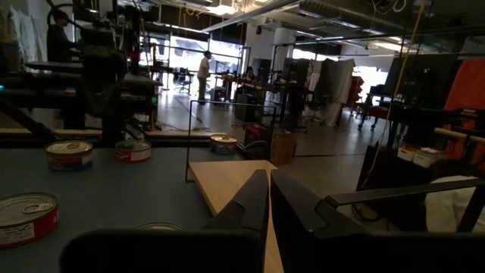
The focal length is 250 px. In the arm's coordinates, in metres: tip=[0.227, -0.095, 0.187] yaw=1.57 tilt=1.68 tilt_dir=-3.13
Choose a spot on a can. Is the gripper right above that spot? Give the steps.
Can: pixel (29, 212)
Where the gripper would land: below the image
Gap right in the image ≈ -0.278 m
Gap up in the image ≈ 0.191 m
Image right, in the arm's axes = (cos(yaw), sin(yaw)) = (cos(1.57), sin(1.57)) = (0.001, 1.000)
Image up, in the arm's axes = (-sin(yaw), cos(yaw)) = (-1.000, 0.001)
Move = gap right × image right + gap up × image up = -0.278 × (0.001, 1.000) + 0.191 × (-1.000, 0.001) = (-0.191, -0.278) m
New position = tip + move = (0.227, -0.095) + (-0.191, -0.278) = (0.036, -0.373) m
Distance to move = √((-0.191)² + (-0.278)²) = 0.337 m
Lined up (within 0.02 m)? 0.337 ≥ 0.02, so no
